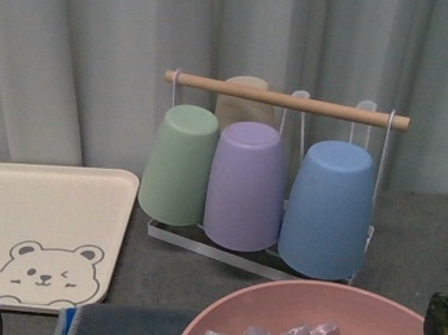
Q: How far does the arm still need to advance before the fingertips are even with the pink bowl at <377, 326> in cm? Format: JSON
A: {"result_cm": 19.8}
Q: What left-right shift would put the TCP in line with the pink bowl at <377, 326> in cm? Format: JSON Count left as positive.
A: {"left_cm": -14.8}
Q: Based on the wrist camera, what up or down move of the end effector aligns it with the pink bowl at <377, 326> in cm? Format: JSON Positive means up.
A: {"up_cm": -20.2}
